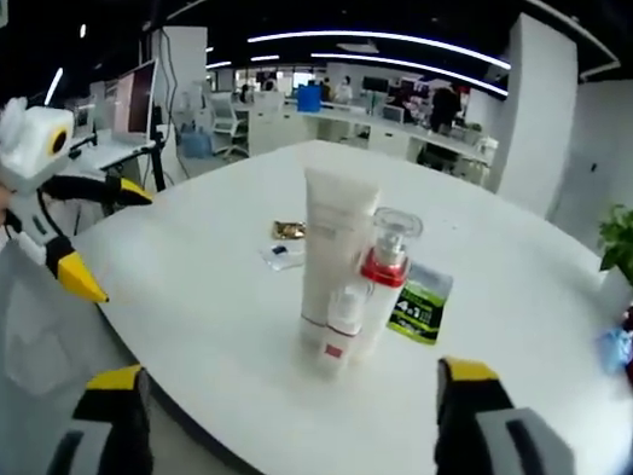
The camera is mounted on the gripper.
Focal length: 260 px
closer to camera: the green sachet at column 420, row 306 or the small white bottle at column 336, row 324? small white bottle
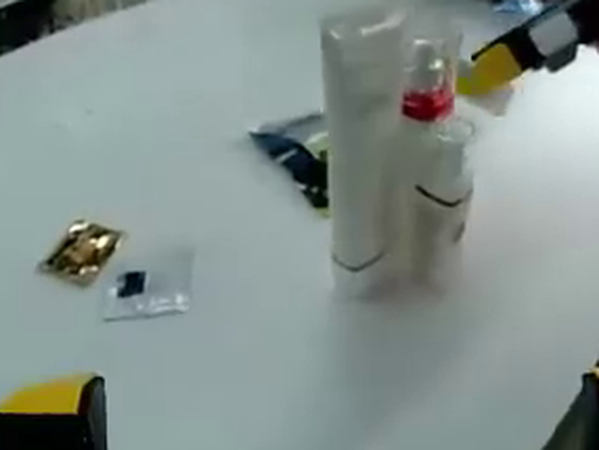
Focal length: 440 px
closer to camera: the red-capped bottle at column 428, row 103 or point column 212, row 191? red-capped bottle at column 428, row 103
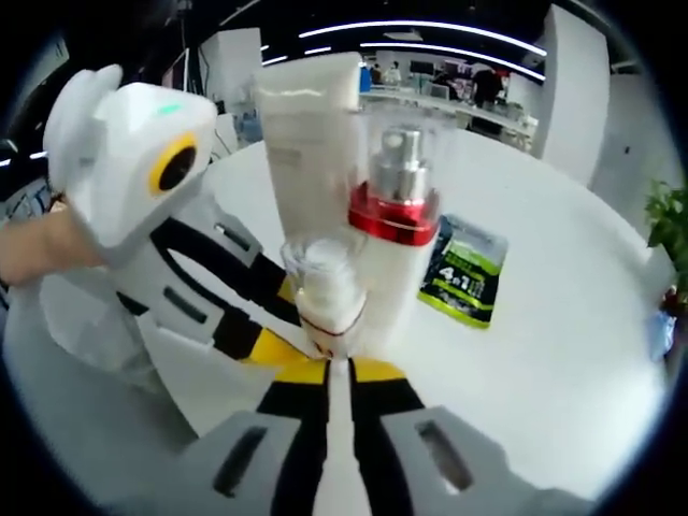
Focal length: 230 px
closer to camera: the white REVITALIFT tube at column 313, row 140 or the green sachet at column 463, row 282? white REVITALIFT tube
